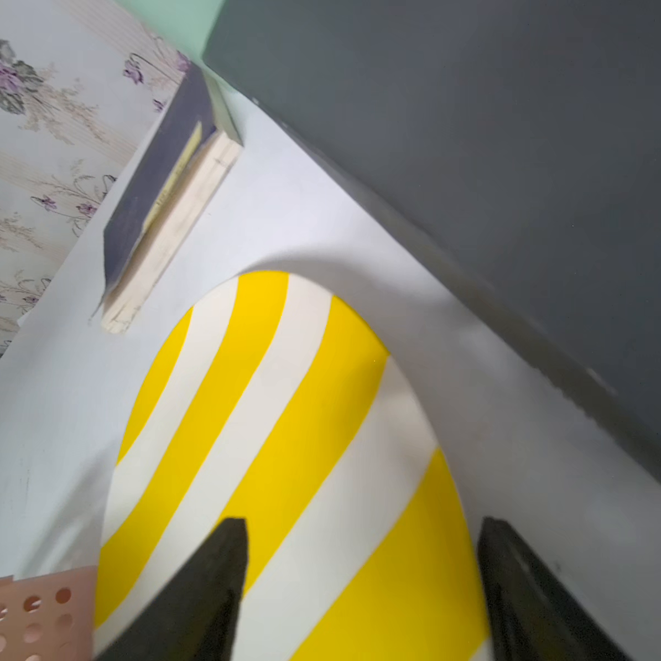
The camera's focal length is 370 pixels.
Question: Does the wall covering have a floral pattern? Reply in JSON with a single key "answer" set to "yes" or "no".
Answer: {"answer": "yes"}

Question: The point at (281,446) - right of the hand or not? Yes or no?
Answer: no

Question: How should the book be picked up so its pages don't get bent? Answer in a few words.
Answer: Grip both covers gently together

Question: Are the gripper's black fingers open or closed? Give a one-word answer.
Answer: Open

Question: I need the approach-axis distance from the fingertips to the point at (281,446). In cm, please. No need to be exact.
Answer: 6 centimetres

